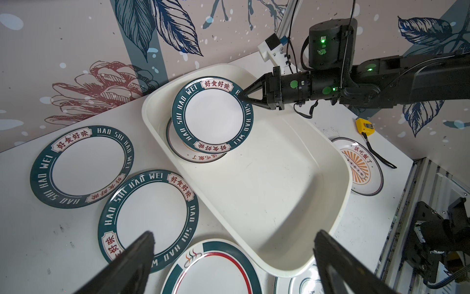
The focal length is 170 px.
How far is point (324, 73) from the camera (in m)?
0.31
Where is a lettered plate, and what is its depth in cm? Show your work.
Pixel: (154, 204)
Endpoints: (104, 208), (195, 230)
Size in pixels = sqrt((195 - 104)^2 + (230 - 208)^2) = 94 px
Real size: about 18.0 cm
Depth = focal length * real size / size in pixels = 170 * 18.0 / 94 = 32.6 cm
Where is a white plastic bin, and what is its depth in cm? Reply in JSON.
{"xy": [275, 190], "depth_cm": 41.8}
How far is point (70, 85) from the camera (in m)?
0.37
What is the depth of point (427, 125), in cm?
55.8
